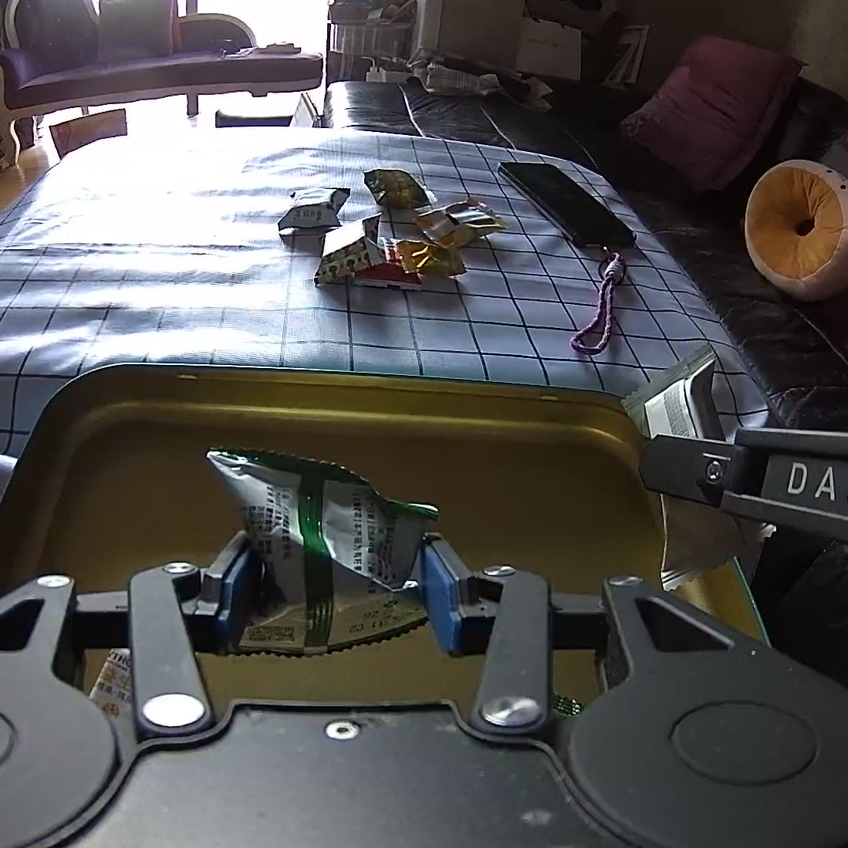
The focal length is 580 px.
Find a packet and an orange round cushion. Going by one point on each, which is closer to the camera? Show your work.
Packet: at (337, 548), depth ≈ 12.7 cm
Orange round cushion: at (809, 221), depth ≈ 95.6 cm
Comparison: 12.7 < 95.6
Closer: packet
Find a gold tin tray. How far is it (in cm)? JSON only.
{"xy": [530, 475], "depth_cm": 27.9}
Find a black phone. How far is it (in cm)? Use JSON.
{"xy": [577, 214], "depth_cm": 50.8}
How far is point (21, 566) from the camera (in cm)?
20.9
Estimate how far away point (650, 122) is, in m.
1.681
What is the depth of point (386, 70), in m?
2.131
